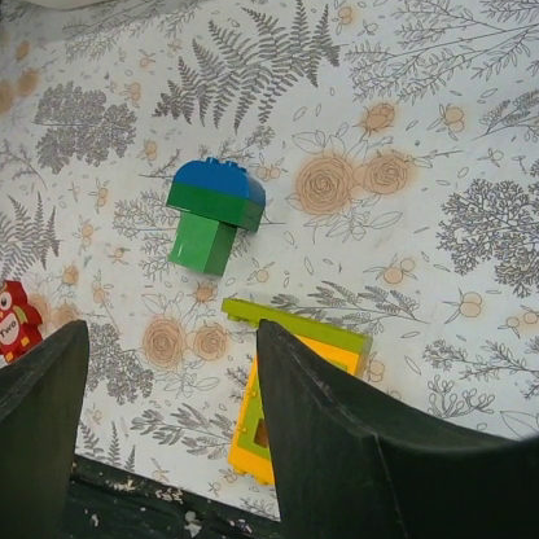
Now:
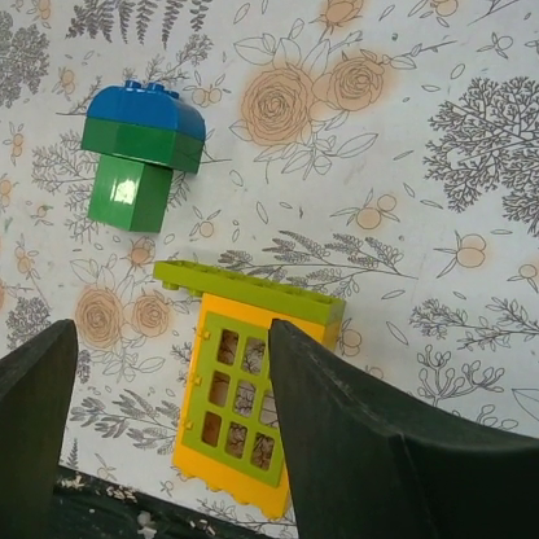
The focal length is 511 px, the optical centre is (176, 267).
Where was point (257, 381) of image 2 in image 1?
hidden
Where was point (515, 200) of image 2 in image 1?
[503, 269]
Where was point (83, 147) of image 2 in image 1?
[166, 204]
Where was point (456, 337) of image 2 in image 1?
[458, 370]
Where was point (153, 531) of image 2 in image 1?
[198, 527]
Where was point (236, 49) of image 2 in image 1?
[294, 140]
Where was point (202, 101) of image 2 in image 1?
[264, 176]
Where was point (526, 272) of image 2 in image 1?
[511, 323]
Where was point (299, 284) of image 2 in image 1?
[336, 323]
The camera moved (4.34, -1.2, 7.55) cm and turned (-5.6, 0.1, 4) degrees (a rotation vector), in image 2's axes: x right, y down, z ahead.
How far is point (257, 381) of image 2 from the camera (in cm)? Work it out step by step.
Same point in image 1: hidden, so can't triangulate
Depth ≈ 24.3 cm
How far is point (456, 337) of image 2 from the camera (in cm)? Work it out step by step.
Same point in image 1: (458, 370)
Lens distortion: small
Corrected for the turn = (458, 370) rotated by (5.6, -0.1, -4) degrees = (458, 299)
Shift in y = 299 − 337 = -38 px
Pixels from centre = 299 − 267 = 32 px
Depth = (focal length × move down − pixels from centre × move ahead) / shift = (511 × (-1.2) − 32 × 7.55) / (-38) = (-613.2 − 241.6) / (-38) = -854.8 / (-38) = 22.5 cm
